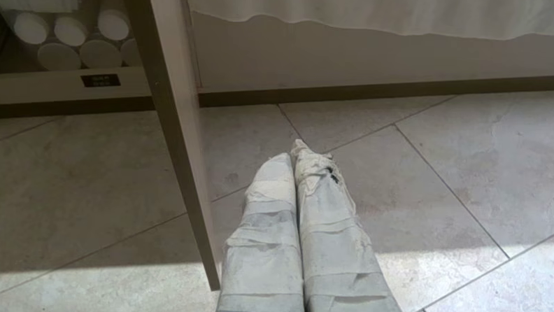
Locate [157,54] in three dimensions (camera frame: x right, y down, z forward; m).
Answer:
(-0.078, -0.065, 0.292)

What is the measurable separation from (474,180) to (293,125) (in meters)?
0.369

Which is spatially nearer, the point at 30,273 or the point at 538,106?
the point at 30,273

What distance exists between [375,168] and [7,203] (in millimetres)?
703

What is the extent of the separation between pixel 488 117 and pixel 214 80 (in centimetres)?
58.0

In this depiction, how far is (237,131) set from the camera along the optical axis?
931mm

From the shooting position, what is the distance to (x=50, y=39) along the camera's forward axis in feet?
2.729

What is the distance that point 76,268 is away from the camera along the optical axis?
738 mm

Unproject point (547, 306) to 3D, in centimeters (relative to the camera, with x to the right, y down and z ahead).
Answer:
(44.1, 24.6, 73.1)

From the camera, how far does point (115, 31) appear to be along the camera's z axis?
0.830 meters

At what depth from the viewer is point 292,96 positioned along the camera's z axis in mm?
962

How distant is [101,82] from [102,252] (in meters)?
0.333

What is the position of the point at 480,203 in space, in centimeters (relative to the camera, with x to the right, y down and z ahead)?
(37.6, 9.0, 84.5)

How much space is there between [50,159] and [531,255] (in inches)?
35.99

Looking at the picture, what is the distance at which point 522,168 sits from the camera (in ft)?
2.936

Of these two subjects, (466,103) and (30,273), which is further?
(466,103)

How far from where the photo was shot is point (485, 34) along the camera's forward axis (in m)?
0.832

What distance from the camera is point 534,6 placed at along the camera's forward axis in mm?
786

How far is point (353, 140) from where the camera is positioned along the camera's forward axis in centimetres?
92.8

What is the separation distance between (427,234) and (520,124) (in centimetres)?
35.4
